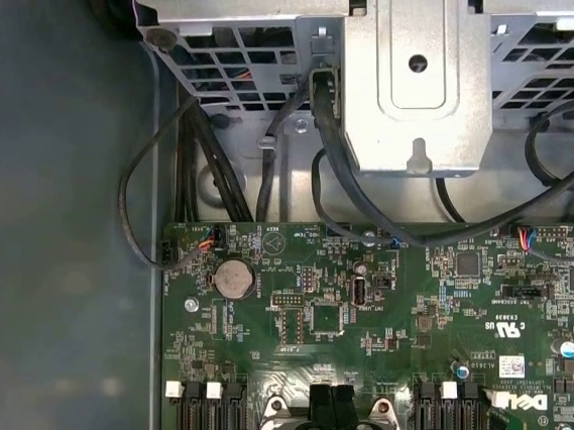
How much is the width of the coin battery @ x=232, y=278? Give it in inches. 0.9
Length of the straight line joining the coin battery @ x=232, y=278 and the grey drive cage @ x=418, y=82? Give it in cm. 12.9
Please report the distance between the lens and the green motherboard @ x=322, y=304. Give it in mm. 211
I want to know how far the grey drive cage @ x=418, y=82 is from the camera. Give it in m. 0.131
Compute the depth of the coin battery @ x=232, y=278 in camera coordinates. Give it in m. 0.208
